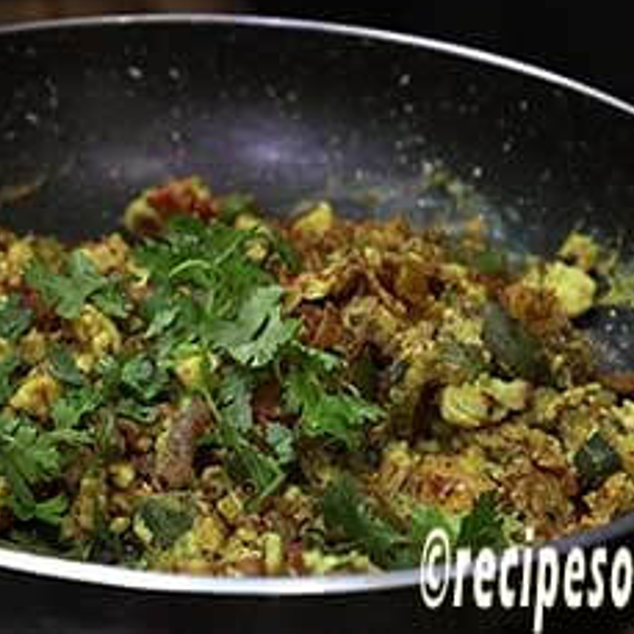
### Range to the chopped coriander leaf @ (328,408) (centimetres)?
About 72.2 centimetres.

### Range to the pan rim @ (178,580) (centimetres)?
About 63.0 centimetres.

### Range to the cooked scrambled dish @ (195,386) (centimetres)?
About 73.3 centimetres.

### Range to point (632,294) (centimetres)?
About 80.1 centimetres.

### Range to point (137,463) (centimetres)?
About 72.6 centimetres.

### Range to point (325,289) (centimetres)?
About 76.8 centimetres.

